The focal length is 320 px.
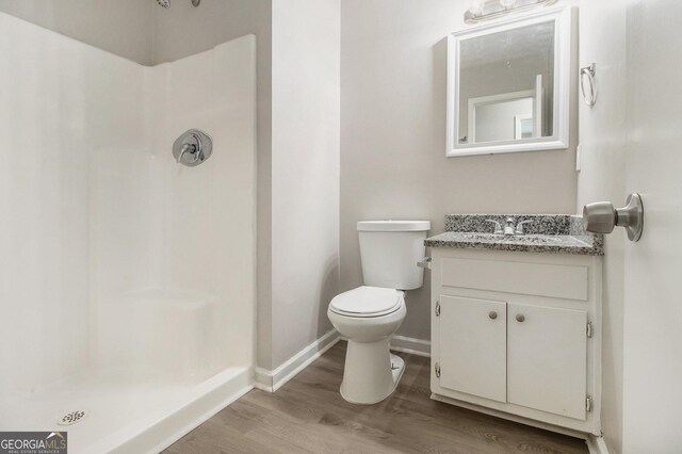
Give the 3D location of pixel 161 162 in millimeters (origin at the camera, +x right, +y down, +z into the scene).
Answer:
(-1131, -406, 2031)

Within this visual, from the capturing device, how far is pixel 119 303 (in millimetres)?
1898

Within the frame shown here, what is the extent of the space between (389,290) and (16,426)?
5.74ft

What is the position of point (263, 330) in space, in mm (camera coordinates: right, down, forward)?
(-401, 539, 1675)

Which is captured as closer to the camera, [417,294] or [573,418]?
[573,418]

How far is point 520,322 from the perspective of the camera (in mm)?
1311

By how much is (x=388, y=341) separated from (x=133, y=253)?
1.61 m

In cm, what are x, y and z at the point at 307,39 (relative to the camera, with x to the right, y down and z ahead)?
(-20, -111, 192)

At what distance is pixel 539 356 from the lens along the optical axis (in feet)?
4.21

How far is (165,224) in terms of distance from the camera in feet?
6.57

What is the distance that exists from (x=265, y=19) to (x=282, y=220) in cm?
102

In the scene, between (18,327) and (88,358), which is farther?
(88,358)

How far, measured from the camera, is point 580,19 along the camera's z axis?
1.63m

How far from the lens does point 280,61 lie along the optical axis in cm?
170

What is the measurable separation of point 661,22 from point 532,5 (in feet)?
5.53

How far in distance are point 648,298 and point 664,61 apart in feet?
1.09

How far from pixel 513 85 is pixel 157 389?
2.48m

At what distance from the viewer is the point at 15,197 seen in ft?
4.91

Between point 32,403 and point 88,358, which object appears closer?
point 32,403

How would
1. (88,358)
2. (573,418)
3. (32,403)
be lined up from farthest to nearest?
(88,358) → (32,403) → (573,418)

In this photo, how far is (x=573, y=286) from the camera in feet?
4.04

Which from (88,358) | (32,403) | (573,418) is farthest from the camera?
(88,358)

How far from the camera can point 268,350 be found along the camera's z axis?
65.7 inches
